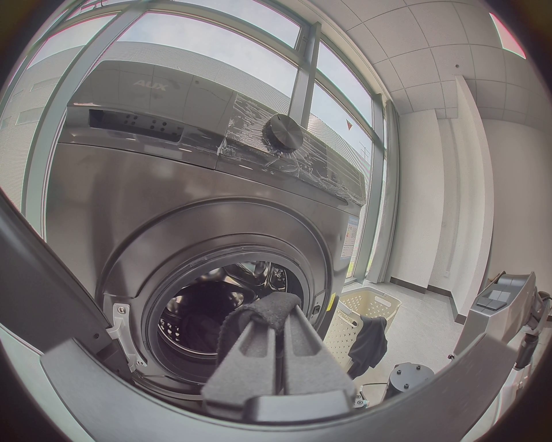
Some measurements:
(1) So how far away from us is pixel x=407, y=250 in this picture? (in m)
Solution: 1.669 m
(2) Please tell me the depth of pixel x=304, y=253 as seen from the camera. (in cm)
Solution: 27.6 cm
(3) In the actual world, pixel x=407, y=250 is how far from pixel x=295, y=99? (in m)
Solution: 2.293 m
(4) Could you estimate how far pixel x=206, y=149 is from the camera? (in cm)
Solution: 15.0 cm
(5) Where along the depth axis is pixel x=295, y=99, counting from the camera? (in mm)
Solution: 932 mm
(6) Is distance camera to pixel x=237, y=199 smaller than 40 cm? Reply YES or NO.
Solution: YES
